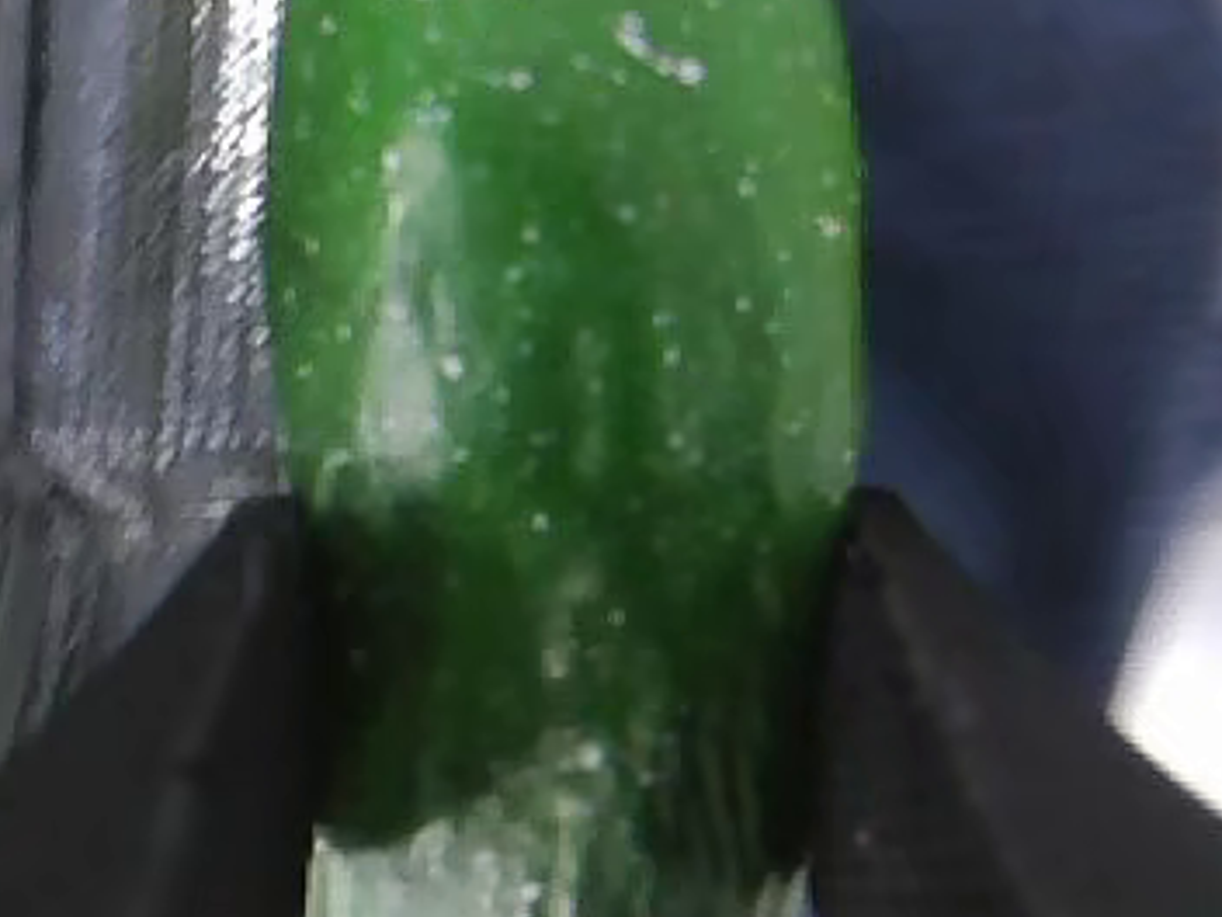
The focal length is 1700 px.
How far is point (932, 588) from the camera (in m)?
0.100
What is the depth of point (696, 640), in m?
0.105
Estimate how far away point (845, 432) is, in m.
0.111
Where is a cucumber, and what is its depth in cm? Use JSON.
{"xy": [574, 182], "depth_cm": 10.0}
